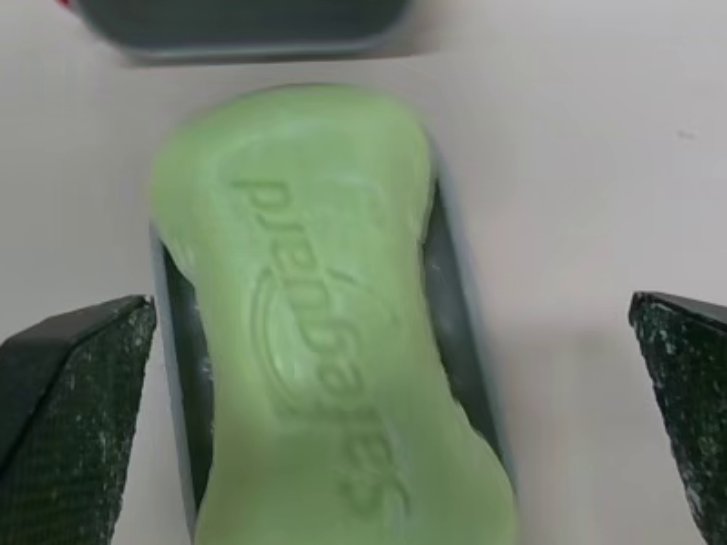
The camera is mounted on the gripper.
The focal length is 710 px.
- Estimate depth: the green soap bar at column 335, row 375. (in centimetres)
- 10.0 centimetres.
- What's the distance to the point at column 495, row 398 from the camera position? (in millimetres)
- 119 millimetres.
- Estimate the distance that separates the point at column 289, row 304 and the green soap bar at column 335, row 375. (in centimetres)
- About 1.2 centimetres, straight-line.
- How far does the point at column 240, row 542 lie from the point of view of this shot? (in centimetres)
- Roughly 9.3 centimetres.
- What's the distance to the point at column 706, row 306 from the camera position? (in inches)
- It's 3.6 inches away.
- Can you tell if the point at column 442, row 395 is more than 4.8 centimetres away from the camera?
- Yep
